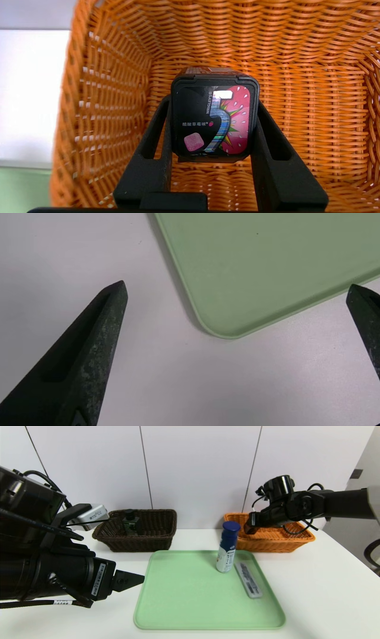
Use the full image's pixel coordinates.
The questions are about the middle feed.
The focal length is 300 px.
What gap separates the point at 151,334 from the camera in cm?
28.1

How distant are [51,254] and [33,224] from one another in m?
0.033

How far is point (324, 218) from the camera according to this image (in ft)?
0.948

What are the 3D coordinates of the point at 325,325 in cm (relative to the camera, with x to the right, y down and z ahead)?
(13.8, 0.6, 29.2)

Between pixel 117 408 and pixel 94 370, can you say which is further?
pixel 117 408

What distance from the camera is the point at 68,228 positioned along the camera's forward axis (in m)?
0.277

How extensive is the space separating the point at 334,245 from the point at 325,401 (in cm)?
15.9

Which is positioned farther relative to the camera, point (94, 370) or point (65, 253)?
point (65, 253)

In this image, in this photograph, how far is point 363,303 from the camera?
0.344ft

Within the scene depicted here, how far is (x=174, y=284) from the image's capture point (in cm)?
28.3

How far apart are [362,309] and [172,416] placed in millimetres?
215

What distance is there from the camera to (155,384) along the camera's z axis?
11.10 inches

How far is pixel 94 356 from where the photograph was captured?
0.294 ft

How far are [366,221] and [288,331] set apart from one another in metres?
0.146

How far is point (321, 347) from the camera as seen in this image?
0.292 meters

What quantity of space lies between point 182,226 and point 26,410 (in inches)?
9.43

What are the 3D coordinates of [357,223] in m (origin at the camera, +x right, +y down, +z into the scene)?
(0.177, -0.101, 0.291)

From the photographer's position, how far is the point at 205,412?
0.935ft

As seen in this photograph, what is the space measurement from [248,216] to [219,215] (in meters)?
0.030

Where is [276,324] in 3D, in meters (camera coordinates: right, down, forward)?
(0.086, 0.005, 0.289)
